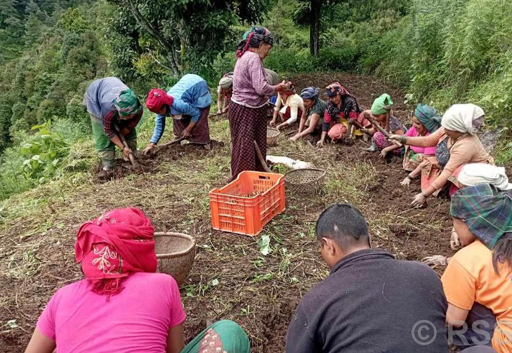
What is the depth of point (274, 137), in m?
6.057
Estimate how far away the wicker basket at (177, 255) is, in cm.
282.0
